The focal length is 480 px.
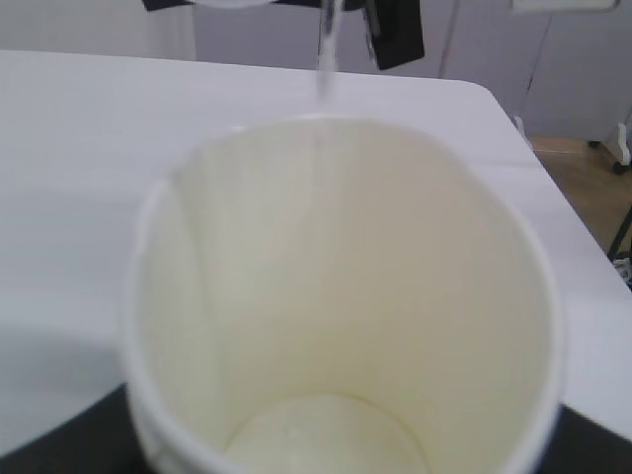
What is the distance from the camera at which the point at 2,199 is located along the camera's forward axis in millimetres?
278

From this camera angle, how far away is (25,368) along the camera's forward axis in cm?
18.9

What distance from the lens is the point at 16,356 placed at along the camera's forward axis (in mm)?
194

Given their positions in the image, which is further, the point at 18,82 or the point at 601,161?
the point at 601,161

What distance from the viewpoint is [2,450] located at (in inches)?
6.39

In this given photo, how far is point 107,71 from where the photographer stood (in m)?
0.447

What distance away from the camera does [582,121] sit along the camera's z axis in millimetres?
1767

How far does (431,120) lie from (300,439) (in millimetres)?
314

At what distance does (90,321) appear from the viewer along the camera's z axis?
8.31 inches

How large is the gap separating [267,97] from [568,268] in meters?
0.276

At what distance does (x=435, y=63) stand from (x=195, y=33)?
0.736 m

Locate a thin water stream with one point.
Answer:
[326, 59]

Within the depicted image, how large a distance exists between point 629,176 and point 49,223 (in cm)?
195.6

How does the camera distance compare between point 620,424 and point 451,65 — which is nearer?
point 620,424

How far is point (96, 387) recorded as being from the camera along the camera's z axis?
0.608ft

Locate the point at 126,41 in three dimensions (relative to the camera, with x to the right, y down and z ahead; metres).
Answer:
(-0.364, -0.344, 0.942)

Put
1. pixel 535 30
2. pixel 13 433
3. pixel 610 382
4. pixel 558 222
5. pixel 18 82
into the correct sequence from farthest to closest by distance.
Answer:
pixel 535 30 → pixel 18 82 → pixel 558 222 → pixel 610 382 → pixel 13 433

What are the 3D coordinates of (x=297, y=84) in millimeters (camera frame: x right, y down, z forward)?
(-17, -128, 456)
